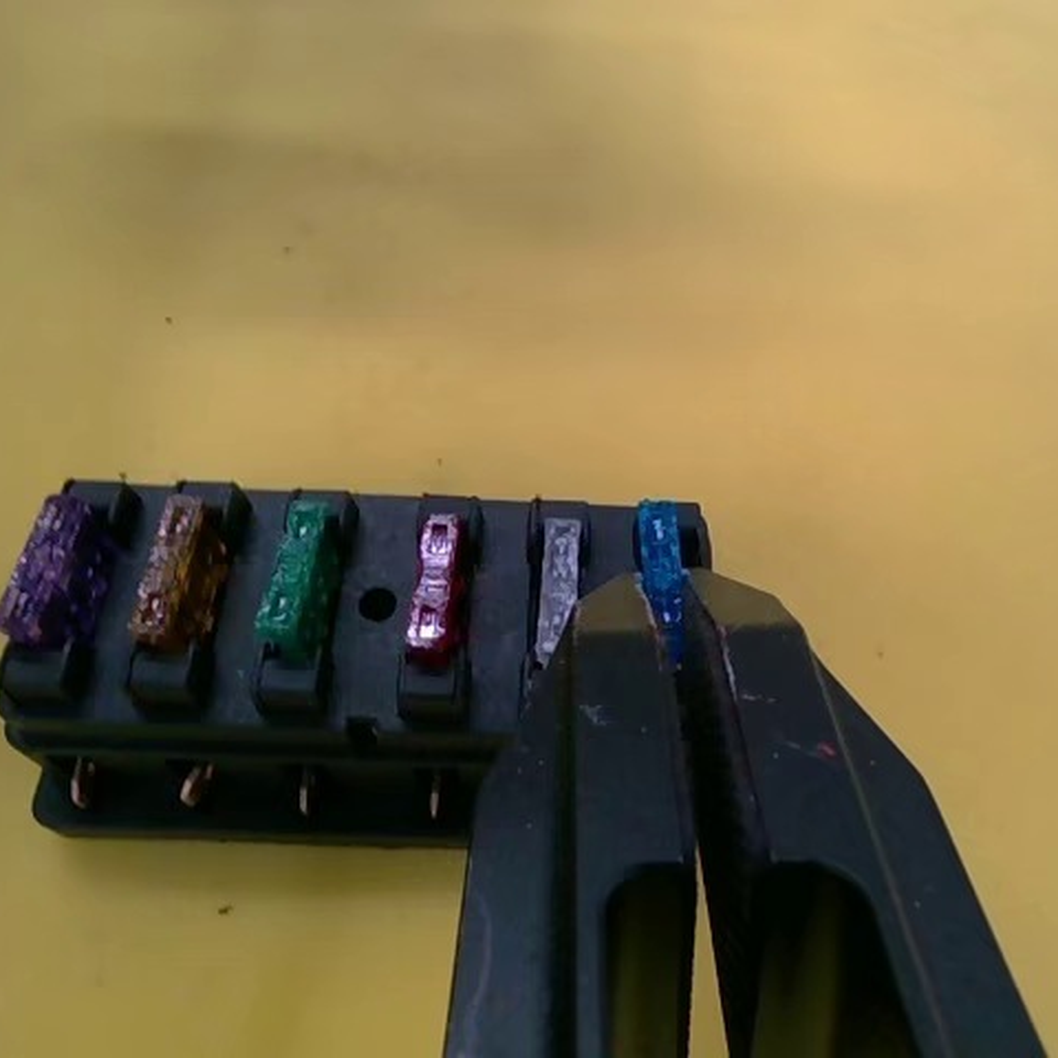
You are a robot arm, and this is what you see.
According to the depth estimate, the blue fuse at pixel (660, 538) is 114 millimeters from the camera.
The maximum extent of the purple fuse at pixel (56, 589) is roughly 20 millimeters.
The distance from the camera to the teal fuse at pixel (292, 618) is 106 millimeters.
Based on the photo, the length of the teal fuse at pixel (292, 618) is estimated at 21 millimeters.
